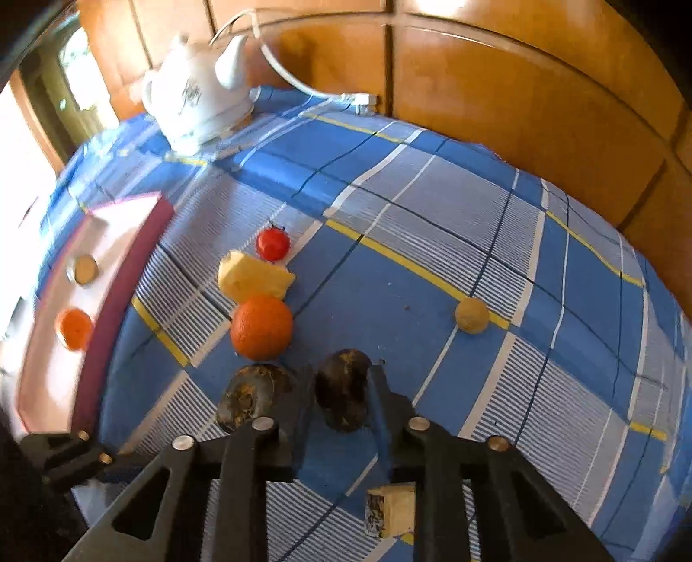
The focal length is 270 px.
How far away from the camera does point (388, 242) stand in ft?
0.656

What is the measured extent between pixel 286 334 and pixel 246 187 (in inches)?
6.87

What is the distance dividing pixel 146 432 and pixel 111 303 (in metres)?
0.111

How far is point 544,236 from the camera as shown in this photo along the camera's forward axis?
0.642 ft

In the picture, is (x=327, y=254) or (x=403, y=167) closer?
(x=327, y=254)

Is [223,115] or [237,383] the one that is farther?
[223,115]

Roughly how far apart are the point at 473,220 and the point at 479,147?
15.7 cm

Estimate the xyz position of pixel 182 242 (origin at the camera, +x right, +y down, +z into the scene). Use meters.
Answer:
(-0.136, -0.051, 0.195)

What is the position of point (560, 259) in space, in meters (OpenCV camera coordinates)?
(0.207, -0.040, 0.184)

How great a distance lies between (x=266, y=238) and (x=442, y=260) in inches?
5.21

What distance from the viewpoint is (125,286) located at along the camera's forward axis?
0.178 m

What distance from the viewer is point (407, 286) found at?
0.183 metres

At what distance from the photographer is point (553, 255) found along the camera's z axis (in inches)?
7.31

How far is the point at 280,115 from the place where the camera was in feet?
1.090

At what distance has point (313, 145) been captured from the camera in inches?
10.33

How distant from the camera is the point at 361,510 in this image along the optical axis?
119 mm

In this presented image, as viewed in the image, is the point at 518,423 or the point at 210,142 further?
the point at 210,142

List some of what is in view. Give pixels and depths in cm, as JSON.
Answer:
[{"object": "dark brown wrinkled fruit", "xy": [344, 394], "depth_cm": 10.9}, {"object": "red tomato", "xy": [273, 244], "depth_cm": 18.5}, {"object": "peeled yellow fruit", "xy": [253, 277], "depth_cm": 15.6}]
